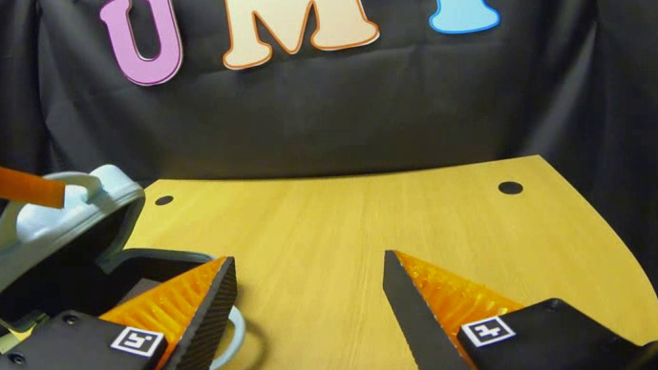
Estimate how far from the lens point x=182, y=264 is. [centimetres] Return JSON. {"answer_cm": 43.6}
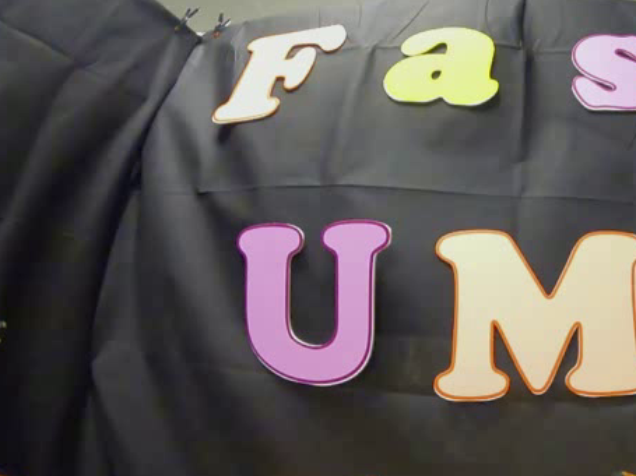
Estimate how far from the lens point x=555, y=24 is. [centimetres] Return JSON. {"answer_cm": 84.9}
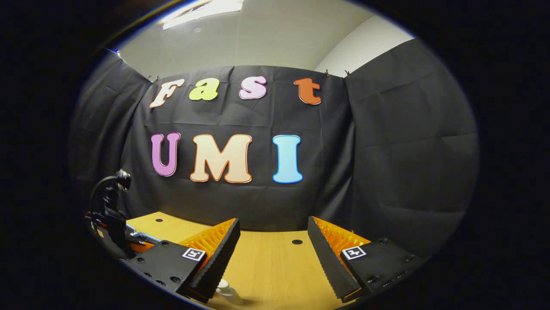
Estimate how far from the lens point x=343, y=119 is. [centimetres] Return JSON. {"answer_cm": 91.0}
